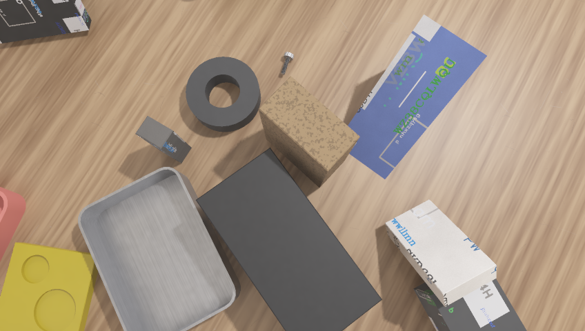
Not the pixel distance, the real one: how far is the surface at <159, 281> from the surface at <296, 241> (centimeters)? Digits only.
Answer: 13.6
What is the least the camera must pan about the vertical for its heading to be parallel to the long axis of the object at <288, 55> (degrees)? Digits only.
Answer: 18
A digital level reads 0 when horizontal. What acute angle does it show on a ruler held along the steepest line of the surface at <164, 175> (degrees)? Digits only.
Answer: 89
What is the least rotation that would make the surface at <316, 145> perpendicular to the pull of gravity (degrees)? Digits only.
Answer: 0
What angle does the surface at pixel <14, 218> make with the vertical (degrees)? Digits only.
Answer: 0
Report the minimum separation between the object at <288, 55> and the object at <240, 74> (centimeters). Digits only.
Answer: 2.4
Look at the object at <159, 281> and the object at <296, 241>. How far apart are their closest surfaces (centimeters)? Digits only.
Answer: 0.7
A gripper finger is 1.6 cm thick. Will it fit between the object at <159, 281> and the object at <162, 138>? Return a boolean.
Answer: False
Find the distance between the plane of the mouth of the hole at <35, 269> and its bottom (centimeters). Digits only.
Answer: 0.4
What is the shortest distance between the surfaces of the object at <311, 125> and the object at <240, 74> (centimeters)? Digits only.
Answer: 2.3
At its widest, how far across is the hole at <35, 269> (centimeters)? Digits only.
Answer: 2.4
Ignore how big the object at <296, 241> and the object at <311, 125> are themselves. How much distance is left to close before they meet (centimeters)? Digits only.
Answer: 1.1
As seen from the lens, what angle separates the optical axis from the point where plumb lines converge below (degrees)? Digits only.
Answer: 11
